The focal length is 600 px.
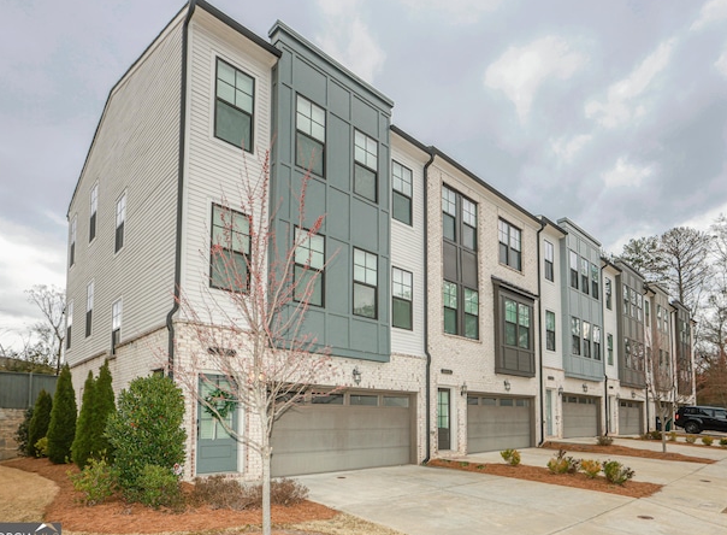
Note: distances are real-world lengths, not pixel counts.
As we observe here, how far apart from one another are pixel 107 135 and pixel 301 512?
1457cm

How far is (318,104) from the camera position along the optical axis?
14966 mm

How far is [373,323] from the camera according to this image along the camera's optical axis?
1570 centimetres

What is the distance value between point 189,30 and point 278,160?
3257 mm

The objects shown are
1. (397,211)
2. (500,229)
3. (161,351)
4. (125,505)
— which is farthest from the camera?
(500,229)

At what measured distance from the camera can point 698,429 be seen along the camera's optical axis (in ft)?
126

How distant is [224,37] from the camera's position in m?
13.2

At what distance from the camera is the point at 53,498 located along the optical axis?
10544 mm

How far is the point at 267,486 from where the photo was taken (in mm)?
7338

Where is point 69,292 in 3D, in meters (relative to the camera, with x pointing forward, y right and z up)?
(22.52, -11.10, -0.93)

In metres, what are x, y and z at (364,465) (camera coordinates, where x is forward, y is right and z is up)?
(15.53, 0.02, -5.14)

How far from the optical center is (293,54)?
1439 cm

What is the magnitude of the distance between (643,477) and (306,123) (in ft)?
41.2

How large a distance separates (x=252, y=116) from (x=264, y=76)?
1.13 meters

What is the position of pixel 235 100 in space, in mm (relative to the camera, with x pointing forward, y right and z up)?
(13377, -2869, 3732)

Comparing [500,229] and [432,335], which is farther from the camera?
[500,229]

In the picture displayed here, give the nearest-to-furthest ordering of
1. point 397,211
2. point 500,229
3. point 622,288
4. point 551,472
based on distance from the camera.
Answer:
point 551,472 < point 397,211 < point 500,229 < point 622,288

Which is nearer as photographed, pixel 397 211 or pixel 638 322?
pixel 397 211

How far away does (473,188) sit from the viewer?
855 inches

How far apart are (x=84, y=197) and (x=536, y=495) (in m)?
18.1

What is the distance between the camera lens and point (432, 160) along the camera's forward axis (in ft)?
62.7

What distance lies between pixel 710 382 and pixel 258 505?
5012 centimetres

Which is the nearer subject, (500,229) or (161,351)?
(161,351)
